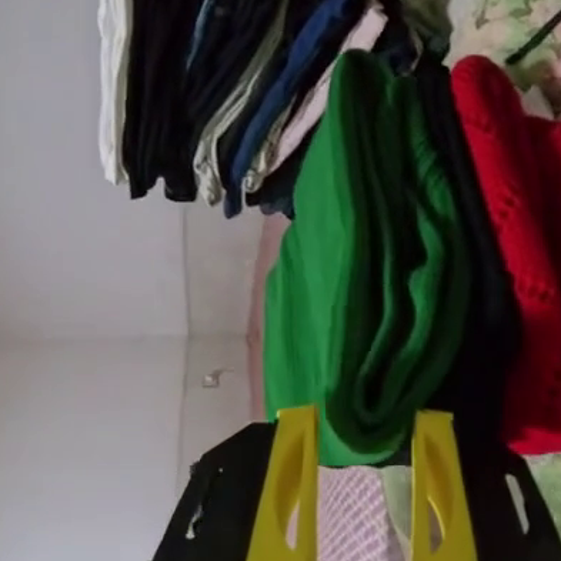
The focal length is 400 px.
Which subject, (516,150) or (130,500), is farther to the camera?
(130,500)

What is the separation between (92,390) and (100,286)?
0.545 metres

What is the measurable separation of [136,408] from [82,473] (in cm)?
42.0

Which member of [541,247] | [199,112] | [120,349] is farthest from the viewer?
[120,349]

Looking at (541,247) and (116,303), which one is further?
(116,303)

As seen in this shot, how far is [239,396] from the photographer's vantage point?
6.558 ft

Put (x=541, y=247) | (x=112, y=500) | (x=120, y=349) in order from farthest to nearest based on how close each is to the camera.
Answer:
(x=120, y=349)
(x=112, y=500)
(x=541, y=247)

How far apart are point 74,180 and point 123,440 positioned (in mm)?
1193

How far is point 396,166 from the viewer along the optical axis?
166 millimetres

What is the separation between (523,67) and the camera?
0.231 meters

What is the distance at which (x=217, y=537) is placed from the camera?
6.9cm

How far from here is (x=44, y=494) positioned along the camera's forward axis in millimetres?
1610

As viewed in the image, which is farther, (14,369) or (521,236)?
(14,369)

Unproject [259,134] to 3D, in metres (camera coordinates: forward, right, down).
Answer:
(0.467, -0.028, -0.167)

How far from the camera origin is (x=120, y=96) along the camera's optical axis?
421 mm

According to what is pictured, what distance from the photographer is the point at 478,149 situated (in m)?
0.158

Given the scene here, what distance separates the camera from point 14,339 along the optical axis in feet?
7.244

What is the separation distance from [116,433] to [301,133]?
1.843 m

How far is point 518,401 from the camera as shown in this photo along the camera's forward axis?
122 millimetres

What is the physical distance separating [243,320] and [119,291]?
673 mm

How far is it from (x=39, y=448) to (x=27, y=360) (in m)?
0.583

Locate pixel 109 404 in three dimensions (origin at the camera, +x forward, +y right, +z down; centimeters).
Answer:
(196.8, -91.0, 58.2)

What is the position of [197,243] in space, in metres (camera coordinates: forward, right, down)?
(1.872, -0.375, -0.176)
